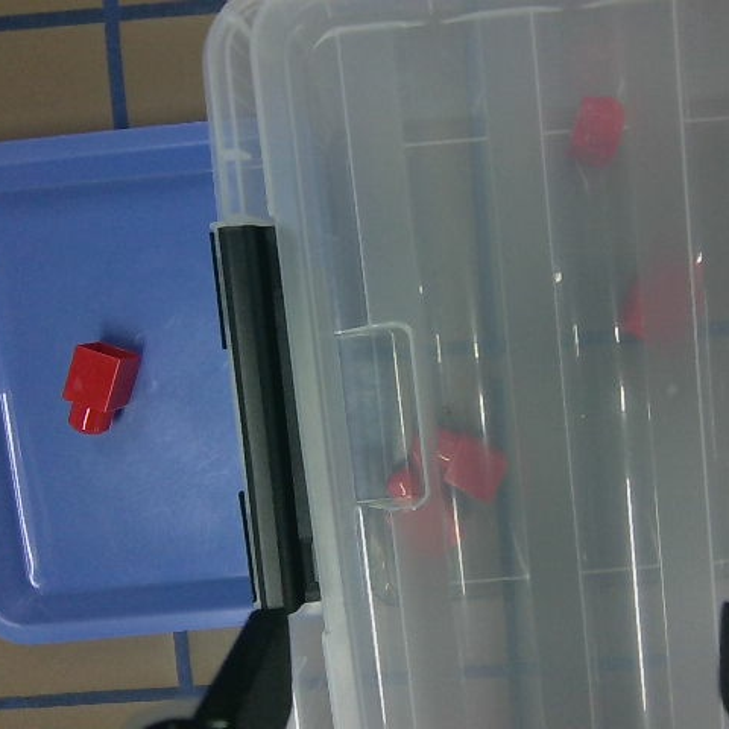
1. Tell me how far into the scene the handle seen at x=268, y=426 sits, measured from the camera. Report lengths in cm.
31.1 cm
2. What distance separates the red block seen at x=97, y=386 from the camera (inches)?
17.7 in
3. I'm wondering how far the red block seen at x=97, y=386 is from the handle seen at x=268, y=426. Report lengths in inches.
7.9 in
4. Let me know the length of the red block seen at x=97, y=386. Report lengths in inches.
2.4 in
